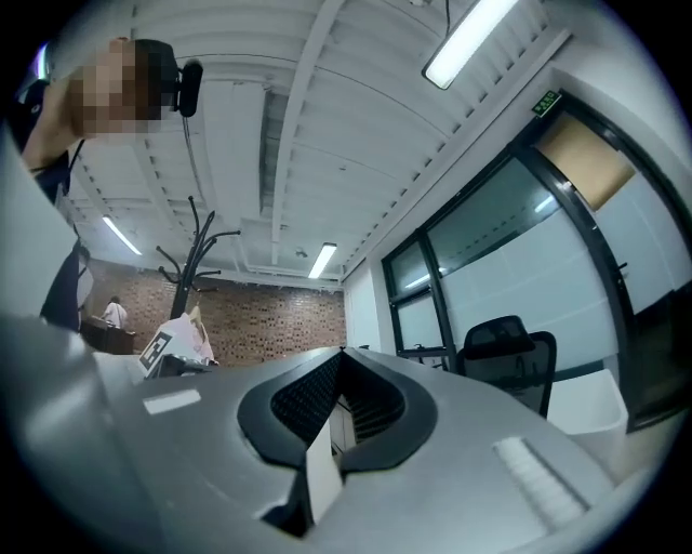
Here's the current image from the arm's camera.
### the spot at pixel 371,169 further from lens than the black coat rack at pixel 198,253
Yes.

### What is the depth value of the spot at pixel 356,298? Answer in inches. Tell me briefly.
The camera sees the spot at pixel 356,298 at a depth of 125.4 inches.

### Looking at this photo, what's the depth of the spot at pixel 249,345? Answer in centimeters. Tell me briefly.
The spot at pixel 249,345 has a depth from the camera of 268.0 centimeters.

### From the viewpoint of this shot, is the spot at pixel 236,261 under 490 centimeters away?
Yes.

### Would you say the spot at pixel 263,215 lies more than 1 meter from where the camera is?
Yes.

